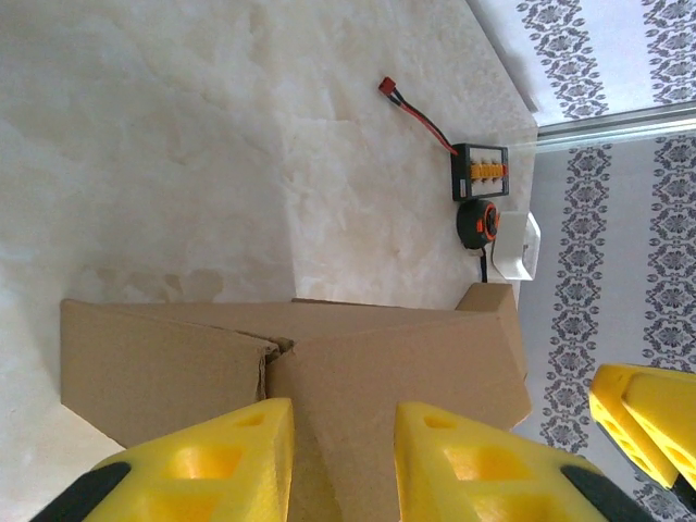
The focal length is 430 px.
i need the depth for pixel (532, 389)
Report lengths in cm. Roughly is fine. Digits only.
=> 73
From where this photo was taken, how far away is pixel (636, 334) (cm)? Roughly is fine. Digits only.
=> 66
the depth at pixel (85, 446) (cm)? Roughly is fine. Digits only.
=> 21
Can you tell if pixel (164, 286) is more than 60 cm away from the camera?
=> no
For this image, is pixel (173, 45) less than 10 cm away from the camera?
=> no
